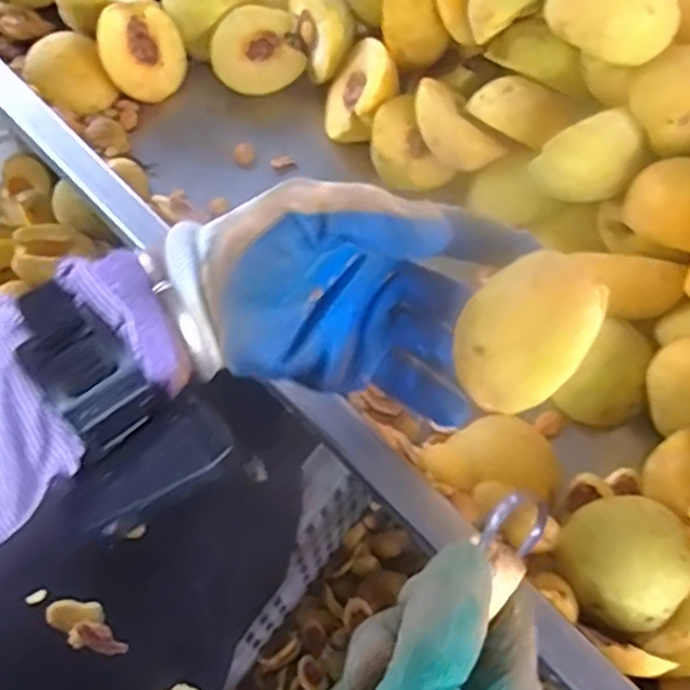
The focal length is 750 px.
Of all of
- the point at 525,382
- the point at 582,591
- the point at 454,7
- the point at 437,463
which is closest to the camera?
the point at 525,382

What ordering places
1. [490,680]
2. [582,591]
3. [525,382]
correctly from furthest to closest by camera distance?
[582,591], [525,382], [490,680]

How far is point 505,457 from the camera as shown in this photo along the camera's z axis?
1.264ft

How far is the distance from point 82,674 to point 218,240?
27.1 cm

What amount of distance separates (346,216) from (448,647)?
0.513 ft

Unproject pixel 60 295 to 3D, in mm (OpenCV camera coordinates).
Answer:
(-112, -19, 300)

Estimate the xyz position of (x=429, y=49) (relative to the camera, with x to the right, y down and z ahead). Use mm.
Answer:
(57, -199, 509)

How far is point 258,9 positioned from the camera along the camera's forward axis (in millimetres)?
559

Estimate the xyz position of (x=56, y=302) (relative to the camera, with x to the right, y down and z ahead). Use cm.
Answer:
(-11.4, -1.7, 30.0)

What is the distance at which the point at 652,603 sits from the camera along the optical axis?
325 mm

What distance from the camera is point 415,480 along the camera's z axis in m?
0.378

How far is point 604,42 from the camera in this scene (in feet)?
1.319

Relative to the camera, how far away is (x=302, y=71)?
1.817ft

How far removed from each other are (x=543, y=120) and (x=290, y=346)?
0.219 m

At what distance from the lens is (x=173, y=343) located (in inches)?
12.29

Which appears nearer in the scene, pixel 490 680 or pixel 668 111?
pixel 490 680

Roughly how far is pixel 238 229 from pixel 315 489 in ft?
0.981

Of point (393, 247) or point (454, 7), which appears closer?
point (393, 247)

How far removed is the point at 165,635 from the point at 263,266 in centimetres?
25.7

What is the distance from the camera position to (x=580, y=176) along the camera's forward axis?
1.389 ft

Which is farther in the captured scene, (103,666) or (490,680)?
(103,666)

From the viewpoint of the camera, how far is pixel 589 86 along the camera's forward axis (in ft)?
1.427

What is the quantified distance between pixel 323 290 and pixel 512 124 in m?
0.190
